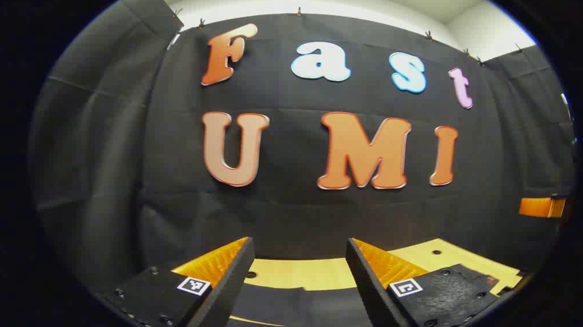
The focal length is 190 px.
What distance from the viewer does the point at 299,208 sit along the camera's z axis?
718 millimetres

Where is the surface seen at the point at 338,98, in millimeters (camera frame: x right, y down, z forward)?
(171, -273, 627)

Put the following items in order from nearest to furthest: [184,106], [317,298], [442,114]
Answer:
[317,298]
[442,114]
[184,106]

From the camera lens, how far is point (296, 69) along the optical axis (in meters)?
0.64

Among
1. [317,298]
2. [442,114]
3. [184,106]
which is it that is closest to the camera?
[317,298]

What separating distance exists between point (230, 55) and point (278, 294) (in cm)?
111.7

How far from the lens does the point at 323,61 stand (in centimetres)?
61.9

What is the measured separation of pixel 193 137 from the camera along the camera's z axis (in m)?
0.75

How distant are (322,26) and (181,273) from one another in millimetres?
953

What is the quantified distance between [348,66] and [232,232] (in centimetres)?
95.5

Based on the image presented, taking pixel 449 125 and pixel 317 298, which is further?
pixel 449 125

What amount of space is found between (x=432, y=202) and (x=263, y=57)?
105.2 cm

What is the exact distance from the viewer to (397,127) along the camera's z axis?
0.62 m

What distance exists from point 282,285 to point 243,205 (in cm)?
41.0

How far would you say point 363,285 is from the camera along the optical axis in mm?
84

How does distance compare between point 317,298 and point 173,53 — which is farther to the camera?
point 173,53

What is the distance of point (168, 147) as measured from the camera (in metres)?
0.71

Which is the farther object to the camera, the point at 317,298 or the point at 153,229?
the point at 153,229

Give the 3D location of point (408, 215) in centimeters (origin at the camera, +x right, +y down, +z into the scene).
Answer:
(52.2, 26.9, 67.6)

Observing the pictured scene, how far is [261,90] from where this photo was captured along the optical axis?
2.186 ft

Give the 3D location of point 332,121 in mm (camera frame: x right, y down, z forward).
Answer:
(149, -175, 642)

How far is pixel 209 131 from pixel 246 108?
7.76 inches

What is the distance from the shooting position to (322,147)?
666mm
